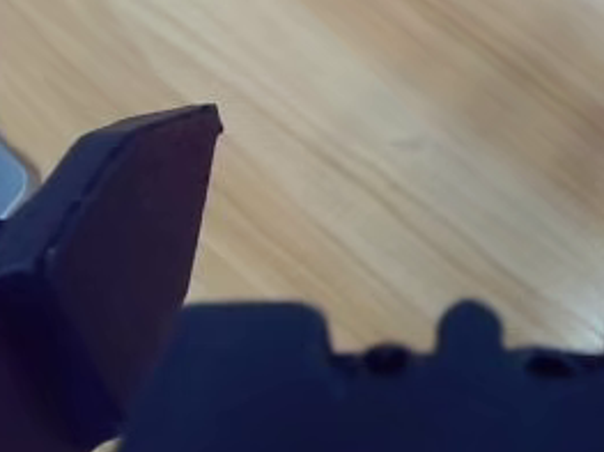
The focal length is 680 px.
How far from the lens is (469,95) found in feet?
0.97

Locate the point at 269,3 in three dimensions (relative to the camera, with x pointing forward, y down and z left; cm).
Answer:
(33.0, -10.7, 1.6)

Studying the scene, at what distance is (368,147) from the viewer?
1.015 feet

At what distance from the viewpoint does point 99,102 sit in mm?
354

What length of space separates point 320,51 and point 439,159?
0.08m

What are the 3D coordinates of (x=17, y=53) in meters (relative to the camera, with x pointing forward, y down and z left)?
(0.371, -0.087, 0.138)

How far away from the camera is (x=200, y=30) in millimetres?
340

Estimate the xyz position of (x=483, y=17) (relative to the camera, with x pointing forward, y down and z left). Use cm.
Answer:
(29.5, -9.5, -8.0)

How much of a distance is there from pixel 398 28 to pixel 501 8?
0.161 ft

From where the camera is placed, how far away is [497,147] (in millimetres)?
290

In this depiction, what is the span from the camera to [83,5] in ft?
1.19

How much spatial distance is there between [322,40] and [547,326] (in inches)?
6.52

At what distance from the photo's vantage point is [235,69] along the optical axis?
1.092 feet

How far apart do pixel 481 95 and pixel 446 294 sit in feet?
0.29

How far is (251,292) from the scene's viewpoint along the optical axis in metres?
0.32

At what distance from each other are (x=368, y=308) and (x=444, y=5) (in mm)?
142

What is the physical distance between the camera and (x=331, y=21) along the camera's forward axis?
31.9cm
